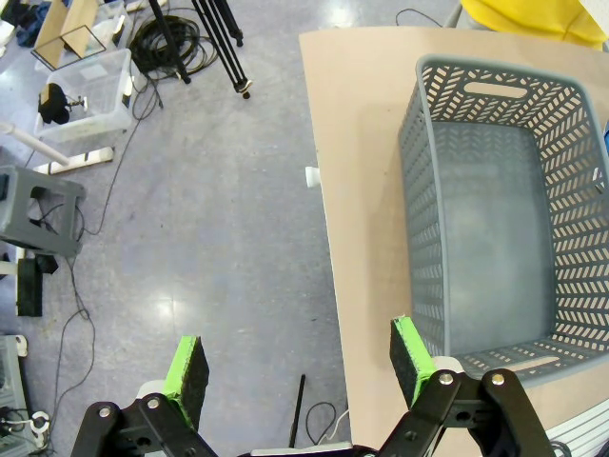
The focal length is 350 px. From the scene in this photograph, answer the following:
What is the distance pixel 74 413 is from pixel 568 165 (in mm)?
1872

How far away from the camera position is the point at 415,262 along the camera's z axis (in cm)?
33.9

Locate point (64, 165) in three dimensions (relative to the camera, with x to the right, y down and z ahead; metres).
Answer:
(-1.105, -0.303, 1.303)

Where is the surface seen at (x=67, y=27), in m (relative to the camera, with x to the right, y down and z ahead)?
(-1.076, -0.926, 1.095)

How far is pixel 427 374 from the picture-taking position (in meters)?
0.096

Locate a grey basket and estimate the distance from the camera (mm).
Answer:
[504,218], 371 mm

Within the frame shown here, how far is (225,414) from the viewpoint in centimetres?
117.0

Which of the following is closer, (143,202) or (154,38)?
(143,202)

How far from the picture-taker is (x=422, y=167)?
0.959 feet

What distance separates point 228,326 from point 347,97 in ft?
3.357

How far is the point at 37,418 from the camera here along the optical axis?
1097 mm

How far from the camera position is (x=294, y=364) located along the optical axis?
3.906 feet

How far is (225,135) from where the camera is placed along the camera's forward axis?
4.394 feet

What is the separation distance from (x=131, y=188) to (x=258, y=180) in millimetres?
555

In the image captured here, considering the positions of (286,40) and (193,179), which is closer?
(193,179)

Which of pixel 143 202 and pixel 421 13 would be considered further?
pixel 421 13

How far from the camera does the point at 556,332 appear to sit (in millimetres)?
336

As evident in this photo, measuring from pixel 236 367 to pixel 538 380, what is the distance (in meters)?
1.135
